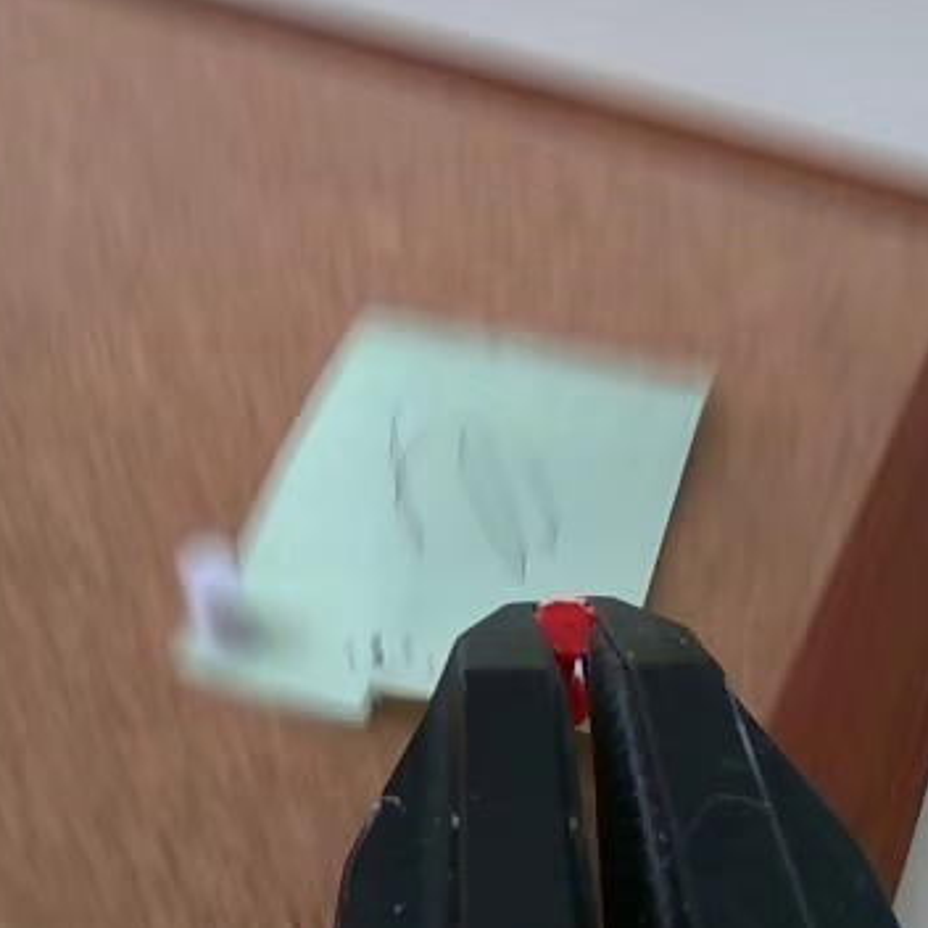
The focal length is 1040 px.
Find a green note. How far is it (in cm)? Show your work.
Position in the image: (465, 470)
Endpoints: (271, 471), (648, 584)
Size in pixels = √((648 − 271)² + (584 − 471)²) = 394 px
True size ≈ 5.2 cm
Depth = focal length × true size ÷ size in pixels = 1040 × 5.2 ÷ 394 = 13.7 cm
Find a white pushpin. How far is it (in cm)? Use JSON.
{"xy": [209, 570], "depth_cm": 12.7}
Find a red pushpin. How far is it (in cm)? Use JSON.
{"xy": [565, 620], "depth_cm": 9.6}
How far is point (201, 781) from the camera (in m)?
0.107
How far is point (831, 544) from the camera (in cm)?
13.5
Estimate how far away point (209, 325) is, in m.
0.163
